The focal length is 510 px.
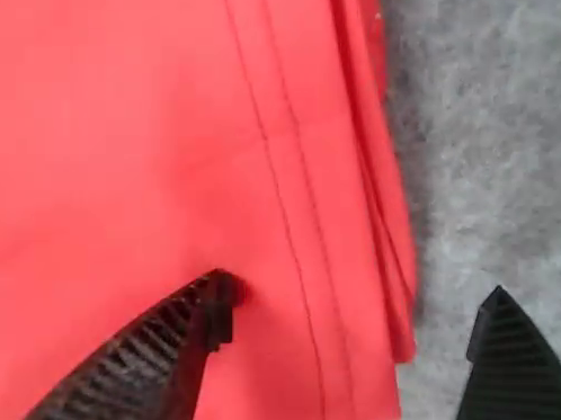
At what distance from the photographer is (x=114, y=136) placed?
0.12 m

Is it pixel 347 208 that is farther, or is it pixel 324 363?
pixel 324 363

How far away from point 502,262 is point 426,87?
48 millimetres

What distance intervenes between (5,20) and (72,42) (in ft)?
0.05

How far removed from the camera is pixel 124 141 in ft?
0.38

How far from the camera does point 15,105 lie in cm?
11.2

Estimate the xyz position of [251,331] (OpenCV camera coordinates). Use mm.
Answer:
(-7, 32, 132)

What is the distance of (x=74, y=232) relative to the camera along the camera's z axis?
0.12 meters

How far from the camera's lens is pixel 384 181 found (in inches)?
4.51

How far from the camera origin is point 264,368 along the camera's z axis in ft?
0.45

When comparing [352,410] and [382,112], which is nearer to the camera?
[382,112]

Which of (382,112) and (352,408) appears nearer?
(382,112)

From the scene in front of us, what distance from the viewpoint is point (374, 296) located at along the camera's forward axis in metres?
0.13

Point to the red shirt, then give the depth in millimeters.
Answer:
(77,125), 114 millimeters

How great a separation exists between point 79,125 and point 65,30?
2.0 cm

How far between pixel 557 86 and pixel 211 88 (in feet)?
0.24

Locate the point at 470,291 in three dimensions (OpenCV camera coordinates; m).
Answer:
(0.048, 0.021, 0.131)

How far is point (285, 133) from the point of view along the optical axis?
112mm
